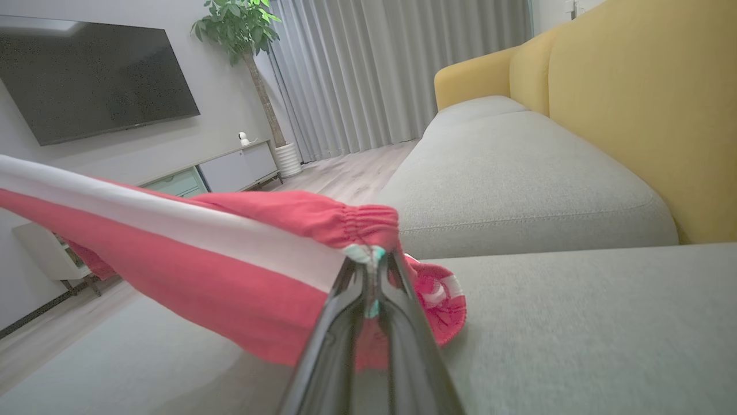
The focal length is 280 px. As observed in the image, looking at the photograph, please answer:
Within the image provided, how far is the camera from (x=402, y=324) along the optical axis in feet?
0.23

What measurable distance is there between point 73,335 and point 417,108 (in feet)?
11.52

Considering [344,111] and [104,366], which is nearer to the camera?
[104,366]

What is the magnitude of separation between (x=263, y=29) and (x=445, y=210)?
3190 mm

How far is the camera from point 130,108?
2.02m

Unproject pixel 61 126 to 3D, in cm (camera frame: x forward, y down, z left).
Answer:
(163.5, -63.7, 188.1)

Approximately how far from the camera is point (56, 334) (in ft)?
4.28

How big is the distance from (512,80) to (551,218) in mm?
2094

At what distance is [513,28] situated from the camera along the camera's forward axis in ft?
9.23

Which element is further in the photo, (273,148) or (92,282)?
(273,148)

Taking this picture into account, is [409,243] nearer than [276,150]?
Yes

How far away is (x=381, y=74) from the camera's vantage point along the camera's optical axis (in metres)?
3.35

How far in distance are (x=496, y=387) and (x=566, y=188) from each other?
431 millimetres

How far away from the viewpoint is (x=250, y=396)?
0.23 m

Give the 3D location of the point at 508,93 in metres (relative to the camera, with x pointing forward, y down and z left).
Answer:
(2.285, -1.116, -1.131)

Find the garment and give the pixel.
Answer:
[173,254]

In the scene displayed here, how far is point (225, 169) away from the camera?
2438mm

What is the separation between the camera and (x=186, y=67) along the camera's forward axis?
2.53 metres
